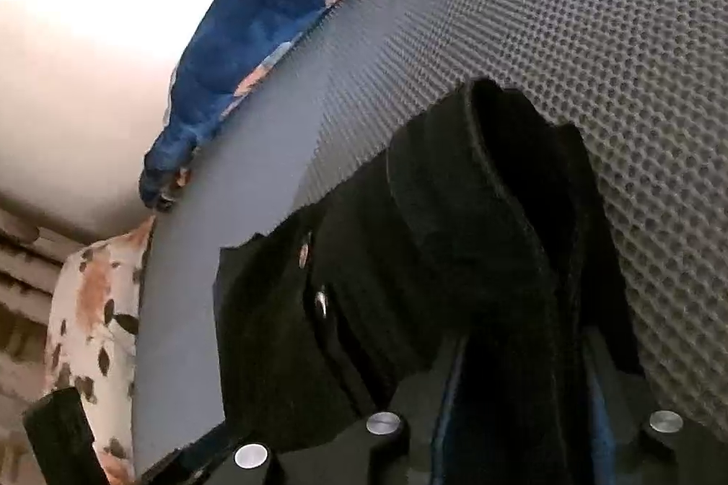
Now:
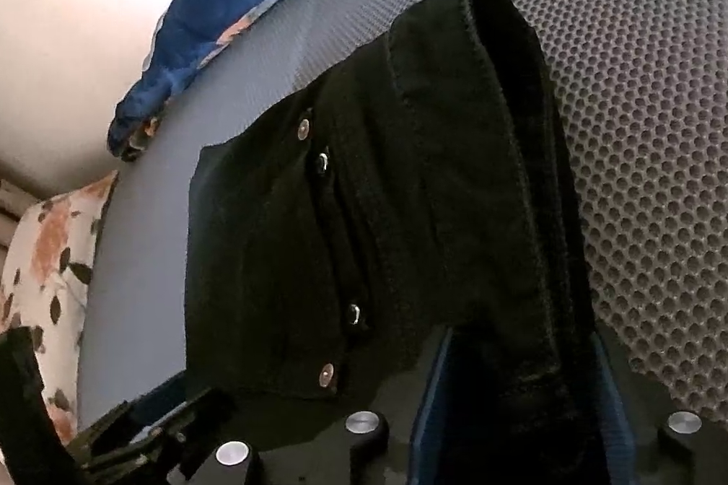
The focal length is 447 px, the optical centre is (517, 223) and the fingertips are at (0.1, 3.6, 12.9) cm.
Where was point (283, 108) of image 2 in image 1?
[293, 224]
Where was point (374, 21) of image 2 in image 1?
[393, 74]
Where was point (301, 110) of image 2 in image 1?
[306, 230]
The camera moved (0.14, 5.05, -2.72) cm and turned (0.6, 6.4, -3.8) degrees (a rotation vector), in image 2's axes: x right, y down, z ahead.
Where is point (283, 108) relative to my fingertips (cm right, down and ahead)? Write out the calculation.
In image 1: (293, 224)
Lens distortion: too large to triangulate
Depth by eye ≈ 19.9 cm
Right of the camera ≈ -11.9 cm
Down from the camera ≈ -5.9 cm
From the fingertips = (right, down, depth) - fingertips = (-11.9, -5.9, 19.9) - (0.1, 3.6, 12.9) = (-12.0, -9.5, 7.0) cm
Between the fingers? no
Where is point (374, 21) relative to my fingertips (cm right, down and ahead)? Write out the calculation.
In image 1: (393, 74)
Lens distortion: too large to triangulate
Depth by eye ≈ 28.8 cm
Right of the camera ≈ -10.4 cm
Down from the camera ≈ -14.7 cm
From the fingertips = (right, down, depth) - fingertips = (-10.4, -14.7, 28.8) - (0.1, 3.6, 12.9) = (-10.5, -18.3, 15.9) cm
Between the fingers? no
